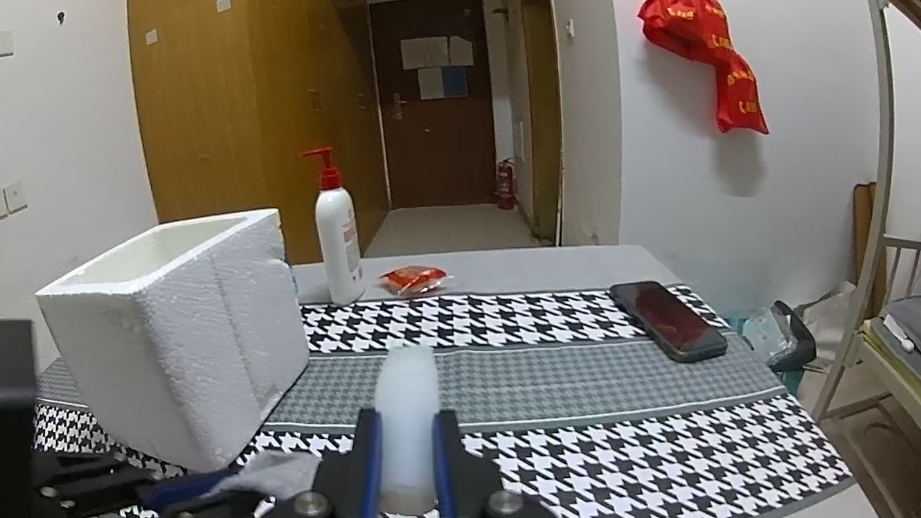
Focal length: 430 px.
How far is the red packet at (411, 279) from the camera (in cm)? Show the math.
True span ~ 8.9 cm
Opposite edges: (381, 283), (446, 276)
Apparent span = sqrt((446 - 381)**2 + (283 - 276)**2) = 65 px
Depth = focal length * true span / apparent span = 430 * 8.9 / 65 = 58.9 cm
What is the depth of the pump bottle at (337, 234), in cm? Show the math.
True span ~ 20.0 cm
Opposite edges: (323, 147), (349, 303)
Apparent span = sqrt((349 - 323)**2 + (303 - 147)**2) = 158 px
Depth = focal length * true span / apparent span = 430 * 20.0 / 158 = 54.4 cm
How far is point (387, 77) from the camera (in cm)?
349.5
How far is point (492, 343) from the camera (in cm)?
43.0
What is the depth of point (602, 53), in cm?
119.4
